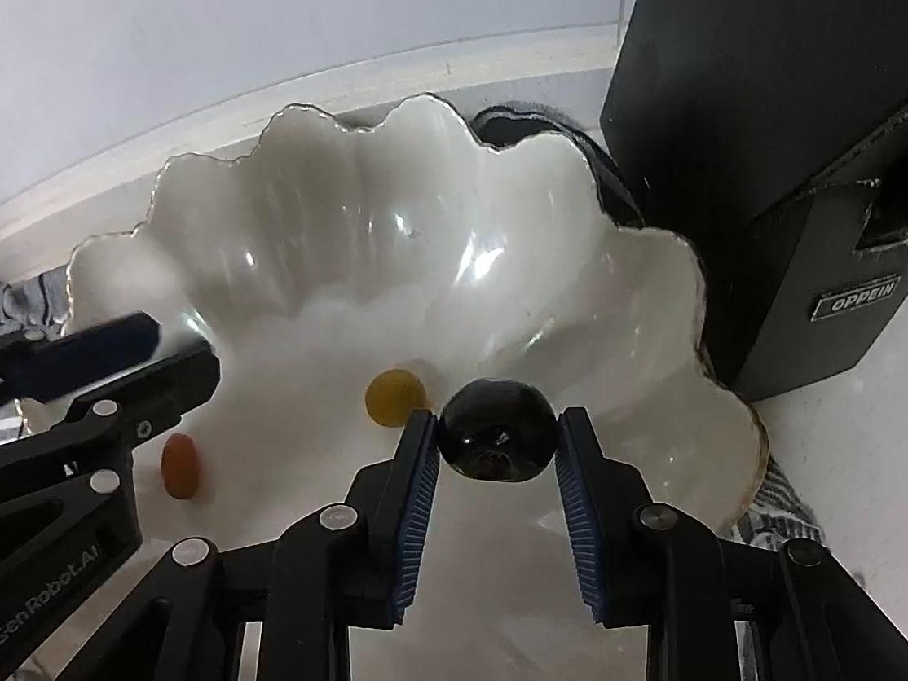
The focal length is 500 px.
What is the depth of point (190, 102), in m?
0.229
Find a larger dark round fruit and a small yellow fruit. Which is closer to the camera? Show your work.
Larger dark round fruit: at (496, 443), depth ≈ 11.0 cm
Small yellow fruit: at (394, 394), depth ≈ 18.1 cm
Compare the depths: 11.0 < 18.1
Answer: larger dark round fruit
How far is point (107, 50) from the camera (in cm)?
18.3
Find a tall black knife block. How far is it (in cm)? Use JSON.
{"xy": [817, 50], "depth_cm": 8.1}
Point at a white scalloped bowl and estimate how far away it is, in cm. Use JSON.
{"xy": [424, 109], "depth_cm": 19.8}
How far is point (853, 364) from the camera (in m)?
0.186
